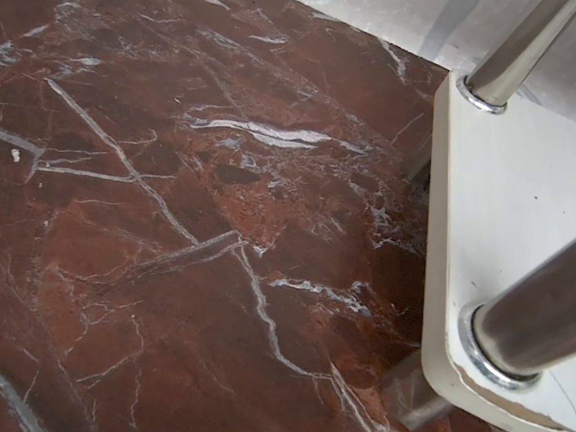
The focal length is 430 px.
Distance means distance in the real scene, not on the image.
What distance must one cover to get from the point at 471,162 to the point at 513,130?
2.05 inches

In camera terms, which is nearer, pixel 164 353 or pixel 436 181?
pixel 164 353

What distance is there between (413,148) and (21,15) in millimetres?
292

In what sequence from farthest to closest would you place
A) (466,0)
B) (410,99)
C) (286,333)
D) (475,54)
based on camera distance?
1. (475,54)
2. (466,0)
3. (410,99)
4. (286,333)

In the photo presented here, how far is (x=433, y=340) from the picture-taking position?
160mm

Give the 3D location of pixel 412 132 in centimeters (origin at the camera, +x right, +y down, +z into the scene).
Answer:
(9.4, -6.0, 34.9)

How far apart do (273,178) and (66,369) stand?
15.4 centimetres

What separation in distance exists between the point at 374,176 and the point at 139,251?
0.168 metres

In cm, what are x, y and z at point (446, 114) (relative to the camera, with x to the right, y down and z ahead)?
(8.5, -5.2, 24.8)

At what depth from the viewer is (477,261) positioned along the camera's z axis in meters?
0.183

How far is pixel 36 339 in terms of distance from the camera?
0.539 ft

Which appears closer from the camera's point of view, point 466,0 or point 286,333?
point 286,333

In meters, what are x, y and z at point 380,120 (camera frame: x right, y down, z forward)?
(0.069, -0.068, 0.344)

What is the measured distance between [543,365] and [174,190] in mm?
179

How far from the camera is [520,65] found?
248 millimetres

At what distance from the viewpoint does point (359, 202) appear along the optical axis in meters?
0.281

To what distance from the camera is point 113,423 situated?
158 millimetres

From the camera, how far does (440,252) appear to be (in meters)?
0.185

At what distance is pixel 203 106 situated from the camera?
285mm

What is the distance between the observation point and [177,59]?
0.306 m

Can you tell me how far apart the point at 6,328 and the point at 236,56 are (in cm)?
24.4

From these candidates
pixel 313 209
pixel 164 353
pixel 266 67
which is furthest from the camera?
pixel 266 67
